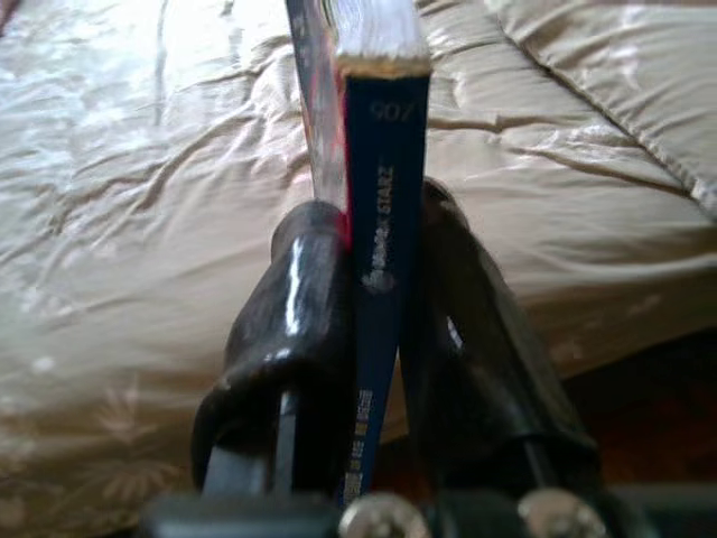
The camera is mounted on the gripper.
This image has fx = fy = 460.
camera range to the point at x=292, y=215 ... 82 millimeters
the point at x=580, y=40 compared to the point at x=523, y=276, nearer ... the point at x=523, y=276
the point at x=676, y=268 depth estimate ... 436 millimeters
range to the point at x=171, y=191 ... 573 millimeters
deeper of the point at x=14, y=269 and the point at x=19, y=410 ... the point at x=14, y=269
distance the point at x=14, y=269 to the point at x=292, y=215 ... 587 millimeters
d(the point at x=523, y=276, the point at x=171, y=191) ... 435 millimeters
